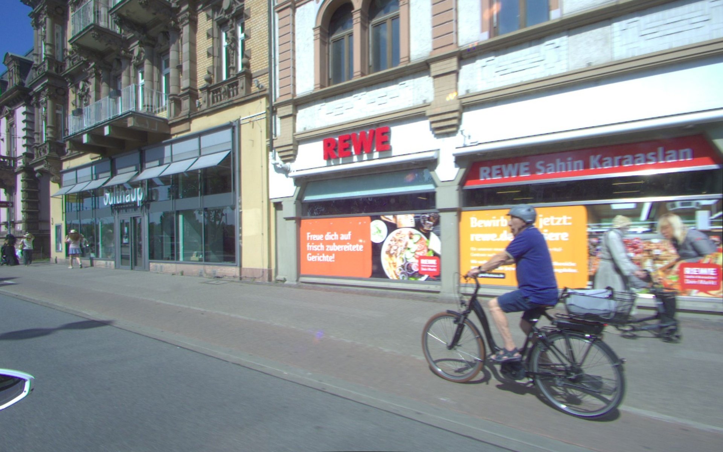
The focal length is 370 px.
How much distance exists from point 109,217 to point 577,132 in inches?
758

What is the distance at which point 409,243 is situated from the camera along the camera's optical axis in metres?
8.78

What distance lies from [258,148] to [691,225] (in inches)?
406

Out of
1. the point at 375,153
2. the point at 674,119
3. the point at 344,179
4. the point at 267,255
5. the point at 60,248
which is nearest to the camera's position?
the point at 674,119

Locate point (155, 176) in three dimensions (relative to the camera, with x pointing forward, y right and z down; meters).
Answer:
(13.11, -7.33, -1.92)

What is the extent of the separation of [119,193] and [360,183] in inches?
460

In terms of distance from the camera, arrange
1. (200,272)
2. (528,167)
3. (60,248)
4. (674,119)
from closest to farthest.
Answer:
1. (674,119)
2. (528,167)
3. (200,272)
4. (60,248)

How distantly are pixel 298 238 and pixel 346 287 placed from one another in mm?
2051

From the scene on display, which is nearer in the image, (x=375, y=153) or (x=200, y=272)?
(x=375, y=153)

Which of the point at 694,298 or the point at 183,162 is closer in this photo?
the point at 694,298

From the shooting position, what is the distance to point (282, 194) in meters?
10.8

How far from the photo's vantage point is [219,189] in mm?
14960

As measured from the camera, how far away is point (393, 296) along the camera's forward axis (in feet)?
27.9

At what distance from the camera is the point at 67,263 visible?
18.7 meters

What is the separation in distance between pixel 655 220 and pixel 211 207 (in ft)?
40.9

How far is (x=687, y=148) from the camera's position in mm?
6039

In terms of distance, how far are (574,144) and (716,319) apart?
346cm

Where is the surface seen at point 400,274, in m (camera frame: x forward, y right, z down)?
(8.88, 0.94, 0.96)

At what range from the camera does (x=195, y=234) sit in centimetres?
1396

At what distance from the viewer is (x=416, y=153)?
8.44m

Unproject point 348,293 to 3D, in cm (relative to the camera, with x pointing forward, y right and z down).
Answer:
(894, -33, 141)

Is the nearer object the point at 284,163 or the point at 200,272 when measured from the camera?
the point at 284,163

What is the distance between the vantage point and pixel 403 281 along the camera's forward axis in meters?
8.82
